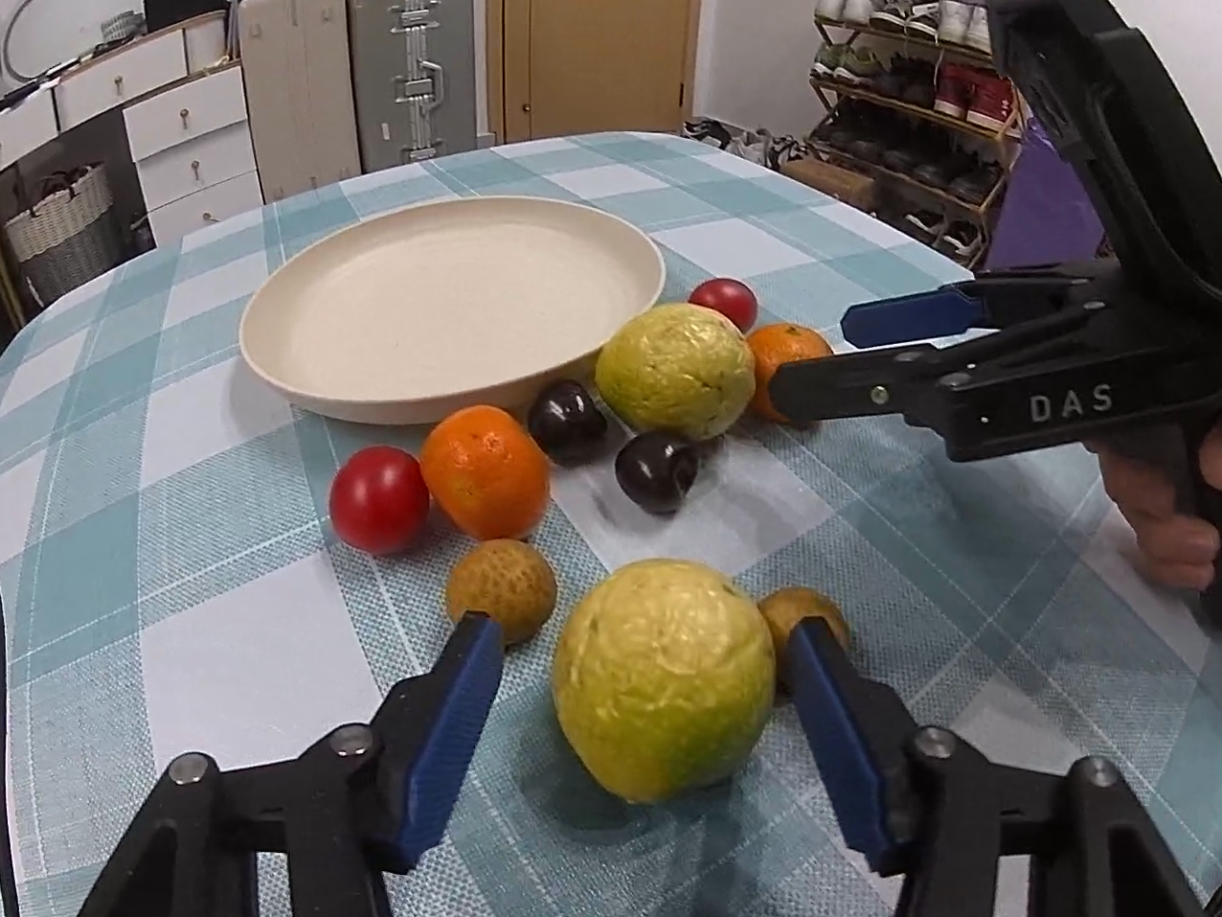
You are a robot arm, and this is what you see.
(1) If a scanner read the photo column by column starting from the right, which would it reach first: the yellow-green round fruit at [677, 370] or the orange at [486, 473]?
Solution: The yellow-green round fruit
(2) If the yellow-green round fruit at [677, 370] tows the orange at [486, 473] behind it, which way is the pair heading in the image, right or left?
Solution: Right
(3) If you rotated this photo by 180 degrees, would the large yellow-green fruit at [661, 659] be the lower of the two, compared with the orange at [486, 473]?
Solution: No
